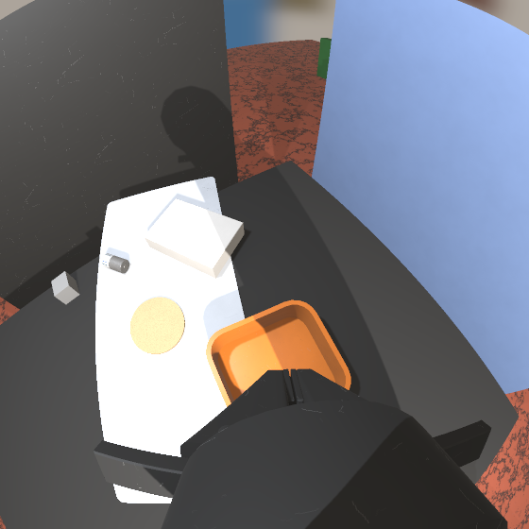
<question>Tell me the end-effector-frame translation to the box at (196, 236). Report lengths in m.</question>
<answer>Using the gripper's own axes, the move from the fingertips to the box at (196, 236) is 0.126 metres to the left, 0.085 metres up and 0.328 metres forward.</answer>
<question>Tell me the end-effector-frame translation to the spot at (94, 466). Report lengths in m.</question>
<answer>Using the gripper's own axes, the move from the fingertips to the spot at (94, 466) is 0.272 metres to the left, 0.267 metres down and 0.147 metres forward.</answer>
<question>Tell me the end-effector-frame translation to the battery at (115, 263). Report lengths in m.</question>
<answer>Using the gripper's own axes, the move from the fingertips to the battery at (115, 263) is 0.274 metres to the left, 0.041 metres up and 0.311 metres forward.</answer>
